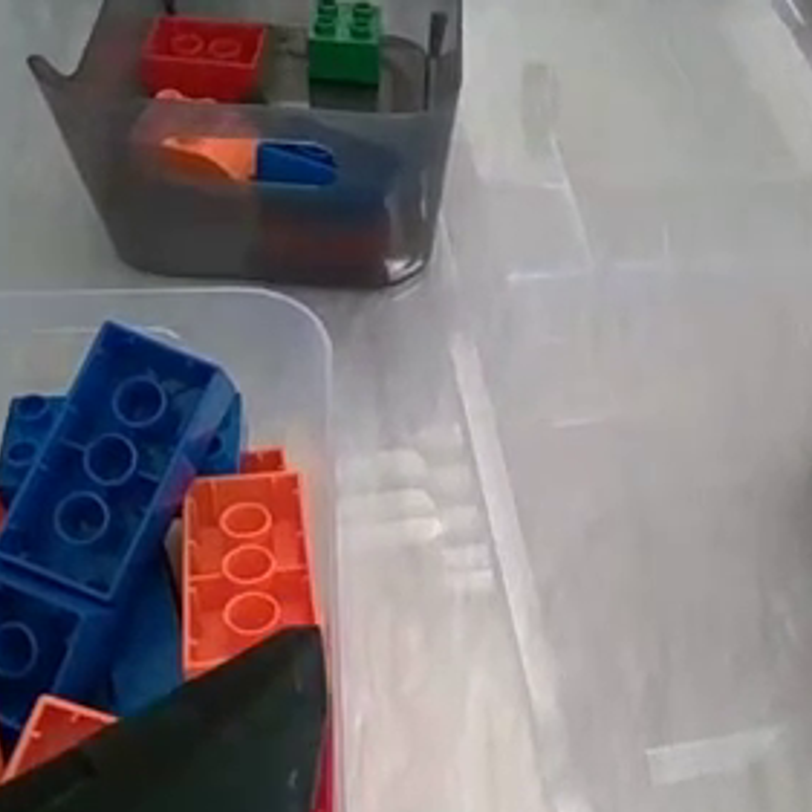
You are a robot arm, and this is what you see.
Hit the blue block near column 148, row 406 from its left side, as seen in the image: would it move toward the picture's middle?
Yes
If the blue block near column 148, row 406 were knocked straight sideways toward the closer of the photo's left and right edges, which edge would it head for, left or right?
Left
